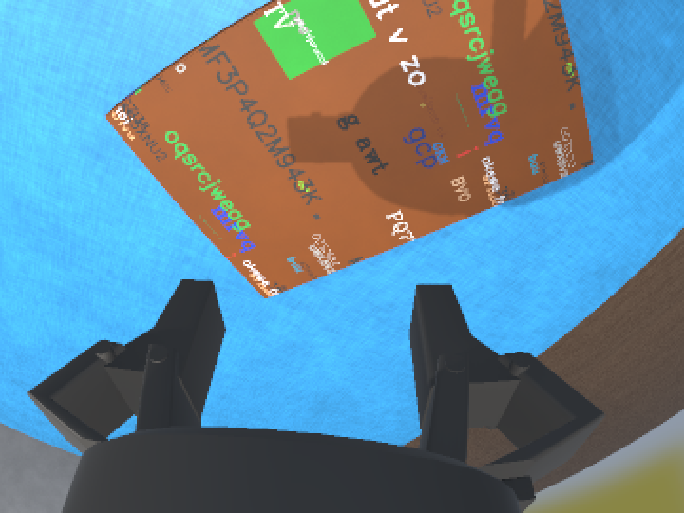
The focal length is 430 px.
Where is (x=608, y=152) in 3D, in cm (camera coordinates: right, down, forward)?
(18.9, -7.0, 25.7)

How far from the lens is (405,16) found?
18.3cm

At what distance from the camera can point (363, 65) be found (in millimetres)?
201

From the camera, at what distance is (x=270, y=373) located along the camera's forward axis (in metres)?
0.42

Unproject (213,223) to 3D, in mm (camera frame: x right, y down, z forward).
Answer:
(-82, -21, 266)

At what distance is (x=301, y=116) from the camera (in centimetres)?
21.9

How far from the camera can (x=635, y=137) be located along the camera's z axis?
0.25 meters

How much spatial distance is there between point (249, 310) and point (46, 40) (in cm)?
25.5

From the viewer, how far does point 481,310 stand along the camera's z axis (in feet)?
1.20

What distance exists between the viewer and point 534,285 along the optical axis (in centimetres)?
34.6

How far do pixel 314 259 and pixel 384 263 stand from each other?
2.31 inches

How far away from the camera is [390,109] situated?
21.8cm
